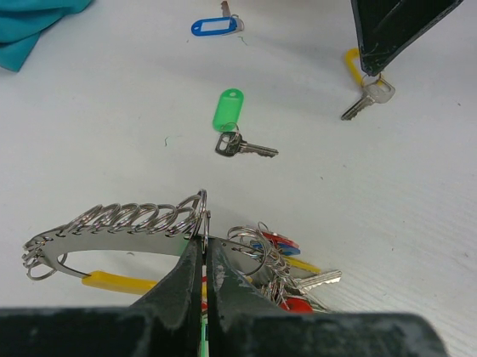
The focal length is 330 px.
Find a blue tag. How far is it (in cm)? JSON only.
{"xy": [218, 25], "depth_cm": 34.3}
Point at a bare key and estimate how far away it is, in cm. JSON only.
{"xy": [377, 93], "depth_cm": 27.9}
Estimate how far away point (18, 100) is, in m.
0.35
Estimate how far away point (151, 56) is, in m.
0.34
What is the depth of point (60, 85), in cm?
34.8
